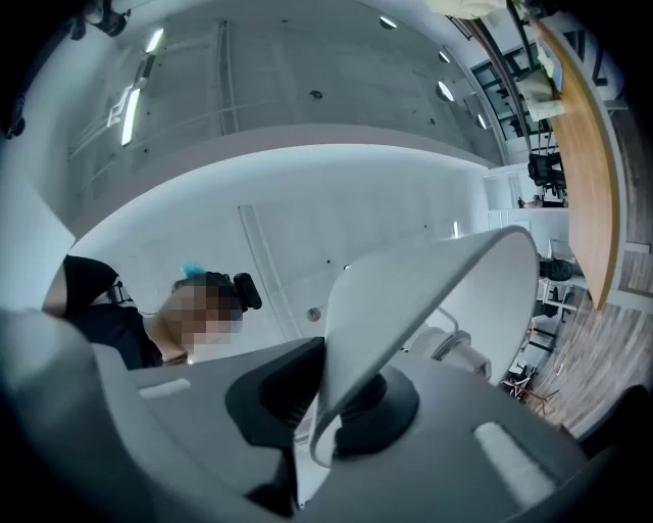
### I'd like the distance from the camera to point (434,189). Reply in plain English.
Approximately 3.4 meters.

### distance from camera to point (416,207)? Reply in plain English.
I'd estimate 3.3 meters.

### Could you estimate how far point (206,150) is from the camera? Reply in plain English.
Looks like 0.8 meters.

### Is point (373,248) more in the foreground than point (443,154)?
nope

